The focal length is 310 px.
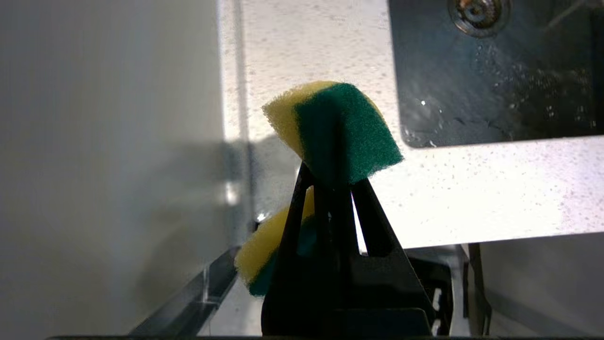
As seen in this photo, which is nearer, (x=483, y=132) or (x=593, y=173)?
(x=593, y=173)

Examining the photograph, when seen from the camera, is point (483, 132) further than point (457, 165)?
Yes

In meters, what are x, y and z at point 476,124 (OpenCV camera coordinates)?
(0.304, -0.087, 0.530)

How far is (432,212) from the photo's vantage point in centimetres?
30.3

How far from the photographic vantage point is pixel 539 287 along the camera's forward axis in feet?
2.51

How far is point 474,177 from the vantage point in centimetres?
30.5

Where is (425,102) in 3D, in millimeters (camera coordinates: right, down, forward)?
(217, -127, 536)

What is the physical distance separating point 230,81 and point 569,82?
2.017ft

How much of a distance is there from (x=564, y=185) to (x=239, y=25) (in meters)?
0.36

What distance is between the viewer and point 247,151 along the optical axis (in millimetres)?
294

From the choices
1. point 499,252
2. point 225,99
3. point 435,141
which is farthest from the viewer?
point 499,252

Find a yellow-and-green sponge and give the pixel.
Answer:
(339, 131)

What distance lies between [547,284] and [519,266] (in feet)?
0.24

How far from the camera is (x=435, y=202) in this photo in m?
0.30

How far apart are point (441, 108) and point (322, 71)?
0.32 m

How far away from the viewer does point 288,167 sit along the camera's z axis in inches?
12.04

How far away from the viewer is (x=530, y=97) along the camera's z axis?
1.774 feet

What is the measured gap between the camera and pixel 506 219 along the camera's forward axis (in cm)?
30.4
